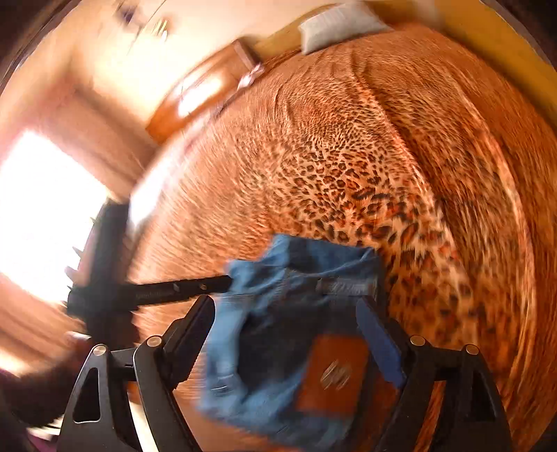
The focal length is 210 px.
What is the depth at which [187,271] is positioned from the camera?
16.74 inches

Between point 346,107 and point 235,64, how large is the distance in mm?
1525

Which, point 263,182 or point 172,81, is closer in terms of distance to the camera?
point 263,182

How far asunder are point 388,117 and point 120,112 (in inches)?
116.24

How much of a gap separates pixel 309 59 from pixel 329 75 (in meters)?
0.376

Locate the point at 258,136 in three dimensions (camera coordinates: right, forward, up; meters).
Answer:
(-0.067, 0.542, 0.278)

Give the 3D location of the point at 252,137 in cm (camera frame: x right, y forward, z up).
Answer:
(-8.4, 55.4, 28.0)

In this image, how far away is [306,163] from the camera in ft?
1.243

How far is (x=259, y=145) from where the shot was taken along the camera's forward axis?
1.673 feet

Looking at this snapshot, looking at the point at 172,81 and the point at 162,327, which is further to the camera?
the point at 172,81

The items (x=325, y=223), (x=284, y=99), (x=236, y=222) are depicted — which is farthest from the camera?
(x=284, y=99)

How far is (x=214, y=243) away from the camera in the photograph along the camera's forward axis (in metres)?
0.419

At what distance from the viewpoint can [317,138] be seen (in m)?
0.396

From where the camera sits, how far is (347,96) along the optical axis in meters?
0.414

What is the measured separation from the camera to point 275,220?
1.163 feet

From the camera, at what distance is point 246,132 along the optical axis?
1.946ft

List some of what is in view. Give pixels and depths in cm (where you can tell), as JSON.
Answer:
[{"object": "wooden headboard", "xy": [205, 90], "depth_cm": 154.5}, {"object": "white pillow", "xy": [339, 25]}]

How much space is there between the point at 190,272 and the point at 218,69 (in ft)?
5.900
